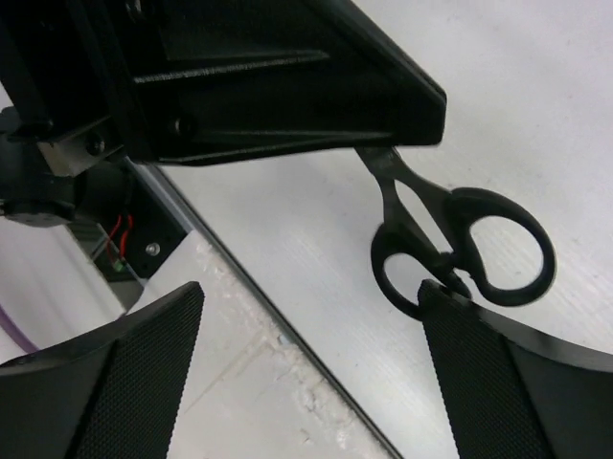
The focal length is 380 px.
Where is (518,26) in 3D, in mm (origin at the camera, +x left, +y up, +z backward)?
(-168, 172, -306)

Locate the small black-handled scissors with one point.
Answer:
(443,259)

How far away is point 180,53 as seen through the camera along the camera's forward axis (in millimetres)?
93

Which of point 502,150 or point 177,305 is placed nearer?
point 177,305

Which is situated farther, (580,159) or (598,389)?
(580,159)

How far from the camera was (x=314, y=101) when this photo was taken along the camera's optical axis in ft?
0.311

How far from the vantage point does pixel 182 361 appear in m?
0.126

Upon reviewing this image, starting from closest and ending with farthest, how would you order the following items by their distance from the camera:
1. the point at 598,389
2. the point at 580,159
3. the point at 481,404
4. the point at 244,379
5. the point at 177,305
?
the point at 598,389 → the point at 481,404 → the point at 177,305 → the point at 580,159 → the point at 244,379

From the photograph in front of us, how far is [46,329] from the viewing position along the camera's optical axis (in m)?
0.438

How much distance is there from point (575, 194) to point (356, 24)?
278mm

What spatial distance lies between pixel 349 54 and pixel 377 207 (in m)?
0.249

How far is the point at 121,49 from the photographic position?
0.090m

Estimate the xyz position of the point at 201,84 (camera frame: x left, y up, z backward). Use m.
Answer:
(0.029, 0.038, -0.095)

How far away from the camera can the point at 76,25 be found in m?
0.090

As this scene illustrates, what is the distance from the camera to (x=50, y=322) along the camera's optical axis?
437 mm

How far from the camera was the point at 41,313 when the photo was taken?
17.38 inches

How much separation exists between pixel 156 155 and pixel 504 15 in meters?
0.331

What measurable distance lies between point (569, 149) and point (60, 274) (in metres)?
0.529
